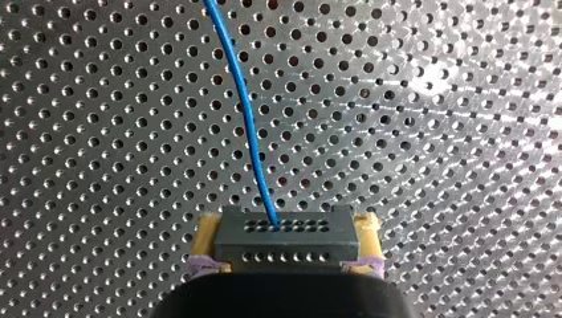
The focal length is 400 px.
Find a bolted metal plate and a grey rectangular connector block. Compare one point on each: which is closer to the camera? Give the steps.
Bolted metal plate: at (404, 88), depth ≈ 32.3 cm
Grey rectangular connector block: at (313, 241), depth ≈ 11.4 cm
Depths: 11.4 < 32.3
Closer: grey rectangular connector block
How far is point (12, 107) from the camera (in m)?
0.329
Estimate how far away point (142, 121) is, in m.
0.336
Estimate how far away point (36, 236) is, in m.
0.359
